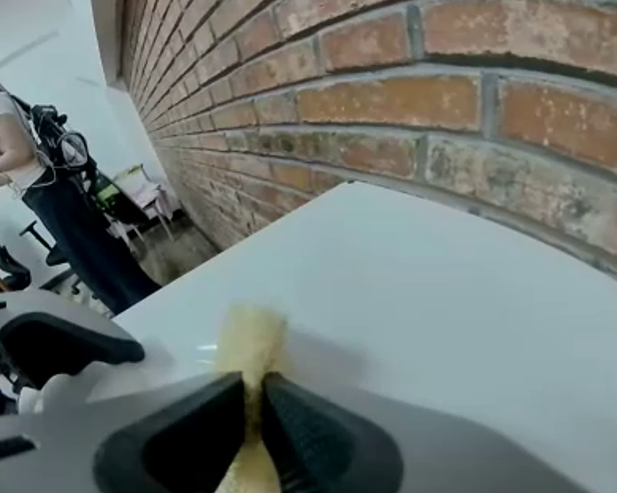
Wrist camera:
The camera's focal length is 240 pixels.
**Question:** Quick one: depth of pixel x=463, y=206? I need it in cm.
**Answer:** 22.7 cm

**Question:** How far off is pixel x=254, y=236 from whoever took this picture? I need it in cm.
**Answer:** 25.4 cm

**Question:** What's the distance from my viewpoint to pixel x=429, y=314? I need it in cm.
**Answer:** 15.0 cm

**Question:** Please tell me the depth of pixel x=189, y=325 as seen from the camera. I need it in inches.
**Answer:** 6.4 in

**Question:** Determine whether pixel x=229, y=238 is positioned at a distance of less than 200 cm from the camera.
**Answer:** yes

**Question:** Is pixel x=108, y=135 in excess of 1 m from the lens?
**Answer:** yes

